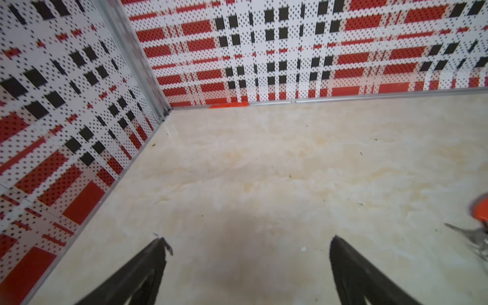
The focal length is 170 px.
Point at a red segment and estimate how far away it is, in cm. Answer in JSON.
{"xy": [77, 212], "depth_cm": 31.6}
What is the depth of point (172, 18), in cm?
38.5
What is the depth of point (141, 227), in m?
0.25
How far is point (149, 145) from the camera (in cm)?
38.6
